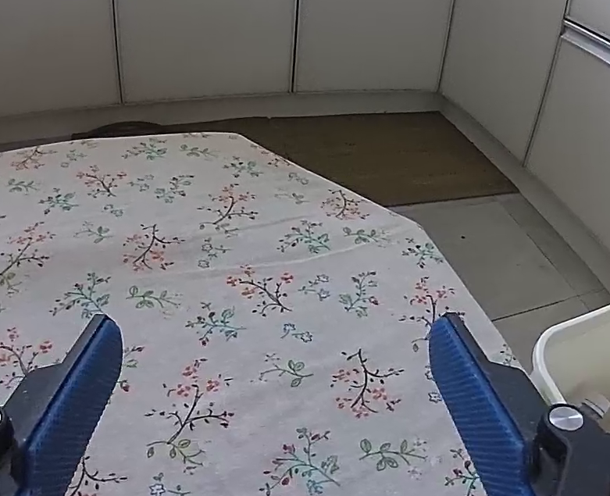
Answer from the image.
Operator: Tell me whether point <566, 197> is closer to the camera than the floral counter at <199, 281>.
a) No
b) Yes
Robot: a) No
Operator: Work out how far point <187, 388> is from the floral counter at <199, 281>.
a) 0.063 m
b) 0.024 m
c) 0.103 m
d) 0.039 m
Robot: c) 0.103 m
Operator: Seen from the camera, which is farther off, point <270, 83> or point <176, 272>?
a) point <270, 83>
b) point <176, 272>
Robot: a) point <270, 83>
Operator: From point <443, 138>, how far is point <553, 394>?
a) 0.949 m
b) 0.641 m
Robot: a) 0.949 m
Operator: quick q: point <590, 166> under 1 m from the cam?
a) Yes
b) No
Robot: a) Yes
